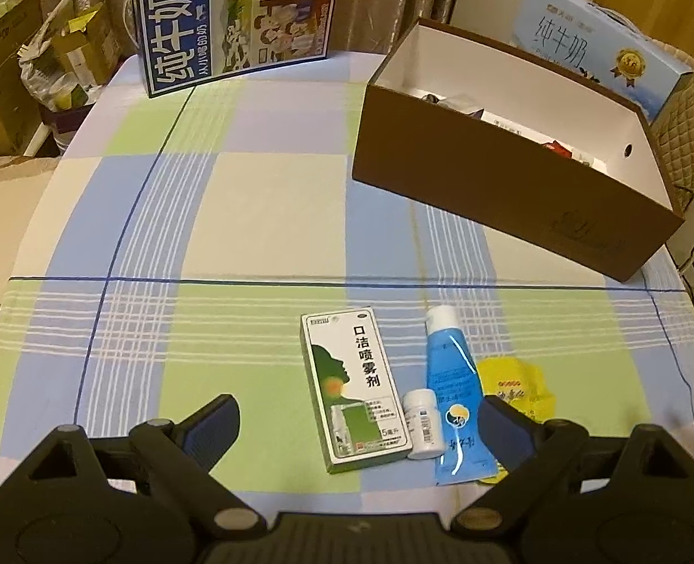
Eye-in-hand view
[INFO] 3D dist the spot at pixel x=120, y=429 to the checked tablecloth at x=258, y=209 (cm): 24.2
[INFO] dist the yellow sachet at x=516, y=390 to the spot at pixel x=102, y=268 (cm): 37.8
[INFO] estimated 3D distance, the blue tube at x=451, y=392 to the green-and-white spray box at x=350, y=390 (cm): 8.2
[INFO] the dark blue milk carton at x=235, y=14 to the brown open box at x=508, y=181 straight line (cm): 40.7
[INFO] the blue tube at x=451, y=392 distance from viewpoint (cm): 30.3
